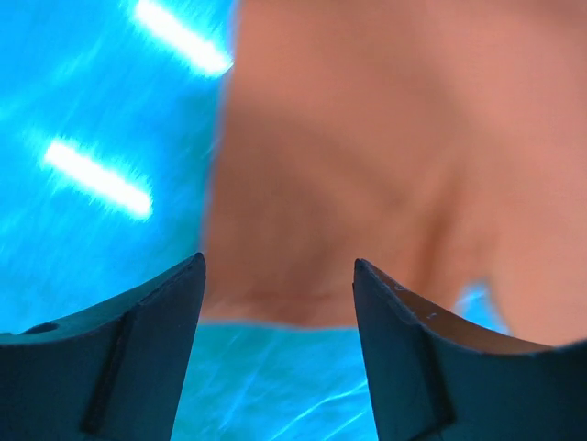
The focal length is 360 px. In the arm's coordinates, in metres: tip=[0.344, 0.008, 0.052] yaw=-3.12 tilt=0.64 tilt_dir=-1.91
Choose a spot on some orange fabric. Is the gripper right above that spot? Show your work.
Orange fabric: at (406, 135)
Spot straight below the gripper: (261, 235)
Error right in the picture ≈ 0.077 m
Error up in the picture ≈ 0.051 m
Picture right, in the arm's axes = (cos(yaw), sin(yaw)) = (cos(-3.12), sin(-3.12)) = (-1.000, -0.022)
Picture up, in the arm's axes = (-sin(yaw), cos(yaw)) = (0.022, -1.000)
Move = error right × picture right + error up × picture up = 0.077 × (-1.000, -0.022) + 0.051 × (0.022, -1.000) = (-0.076, -0.053) m
Goal = tip + move = (0.344, 0.008) + (-0.076, -0.053) = (0.268, -0.045) m
Distance to move = √((-0.076)² + (-0.053)²) = 0.093 m
Lined up (within 0.02 m)? 0.093 ≥ 0.02, so no
